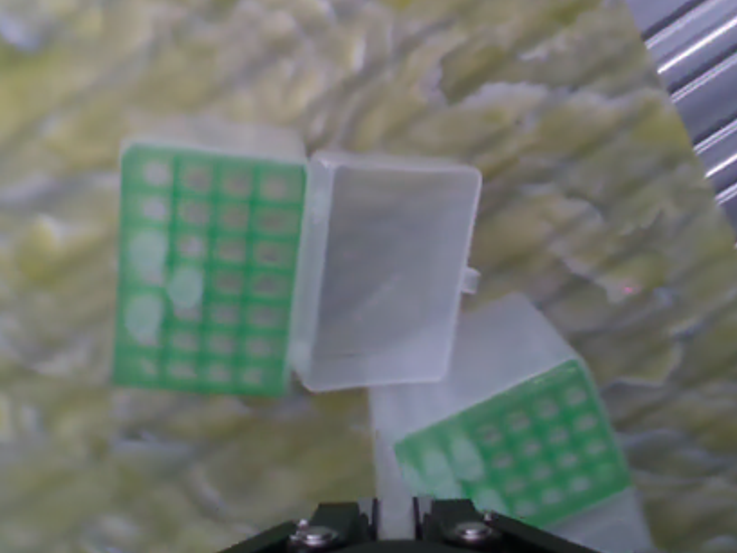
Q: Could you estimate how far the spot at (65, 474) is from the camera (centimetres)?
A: Approximately 56.9 cm.
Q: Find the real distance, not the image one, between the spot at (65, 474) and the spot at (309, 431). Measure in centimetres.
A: I get 16.7 cm.
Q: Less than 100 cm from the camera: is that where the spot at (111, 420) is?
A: Yes.
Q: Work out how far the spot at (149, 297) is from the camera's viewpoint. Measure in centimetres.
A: The depth is 39.2 cm.
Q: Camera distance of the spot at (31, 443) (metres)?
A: Around 0.560 m.
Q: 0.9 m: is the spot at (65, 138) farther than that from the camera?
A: No.
